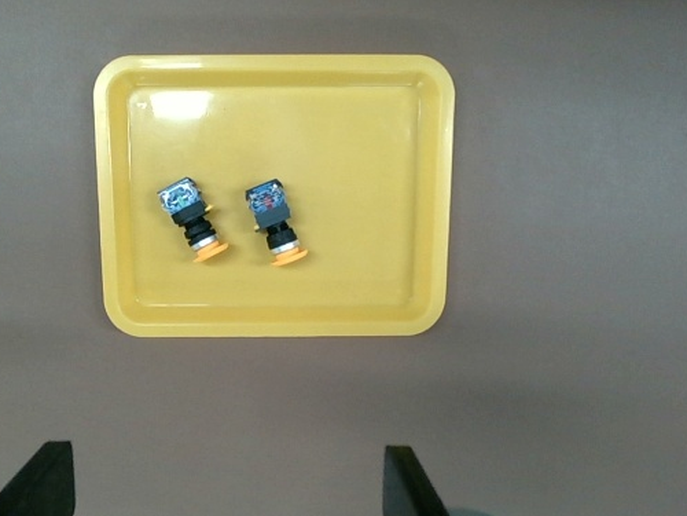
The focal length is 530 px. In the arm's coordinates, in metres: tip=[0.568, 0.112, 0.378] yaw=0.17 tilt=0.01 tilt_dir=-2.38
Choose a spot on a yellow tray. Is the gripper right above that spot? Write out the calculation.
Yellow tray: pixel (352, 130)
Spot straight below the gripper: (258, 276)
Error right in the picture ≈ 0.095 m
Error up in the picture ≈ 0.143 m
Picture right, in the arm's axes = (cos(yaw), sin(yaw)) = (cos(0.17), sin(0.17)) = (0.986, 0.169)
Picture up, in the arm's axes = (-sin(yaw), cos(yaw)) = (-0.169, 0.986)
Move = error right × picture right + error up × picture up = 0.095 × (0.986, 0.169) + 0.143 × (-0.169, 0.986) = (0.070, 0.157) m
Goal = tip + move = (0.568, 0.112) + (0.070, 0.157) = (0.638, 0.269) m
Distance to move = √(0.070² + 0.157²) = 0.172 m
Lined up (within 0.02 m)? 0.172 ≥ 0.02, so no
